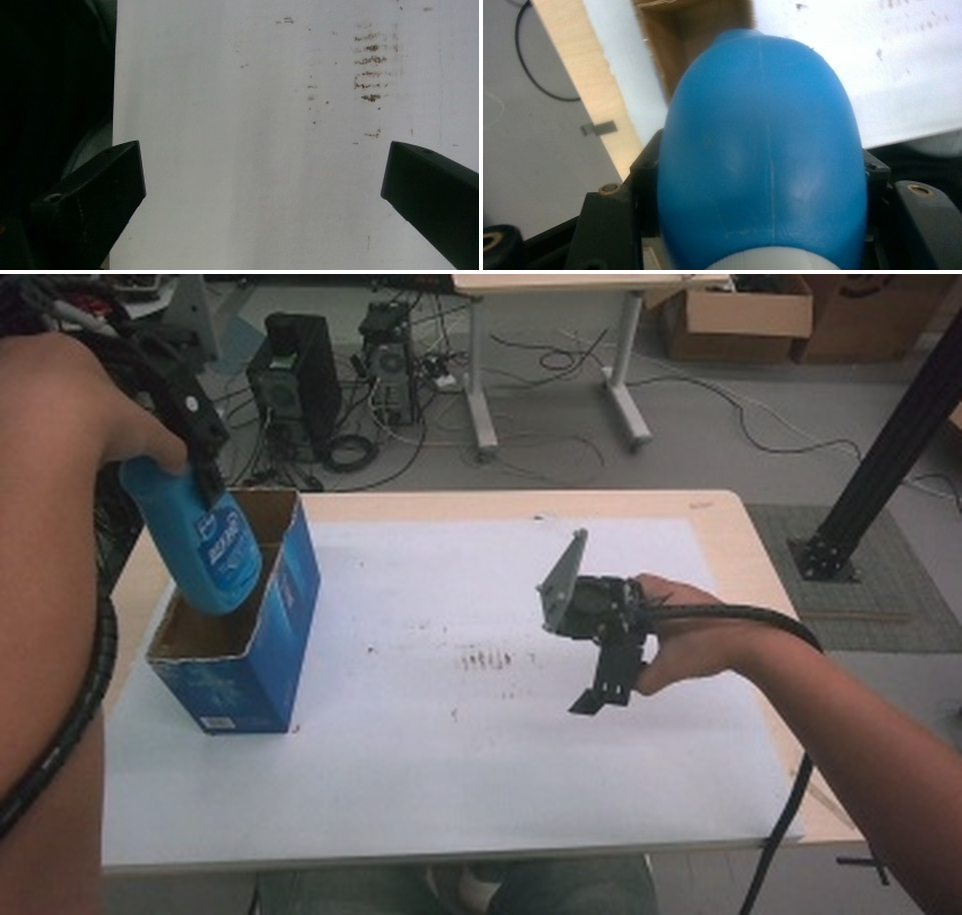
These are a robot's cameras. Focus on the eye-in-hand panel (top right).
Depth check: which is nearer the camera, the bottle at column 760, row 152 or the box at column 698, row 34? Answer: The nearer one is the bottle.
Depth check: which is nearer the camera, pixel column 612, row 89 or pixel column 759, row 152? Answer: The nearer one is pixel column 759, row 152.
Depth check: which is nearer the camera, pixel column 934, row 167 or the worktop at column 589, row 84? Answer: The nearer one is the worktop at column 589, row 84.
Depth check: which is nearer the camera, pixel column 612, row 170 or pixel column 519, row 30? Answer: The nearer one is pixel column 519, row 30.
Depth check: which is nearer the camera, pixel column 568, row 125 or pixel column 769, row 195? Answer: The nearer one is pixel column 769, row 195.
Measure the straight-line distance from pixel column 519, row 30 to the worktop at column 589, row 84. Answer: About 913 mm.
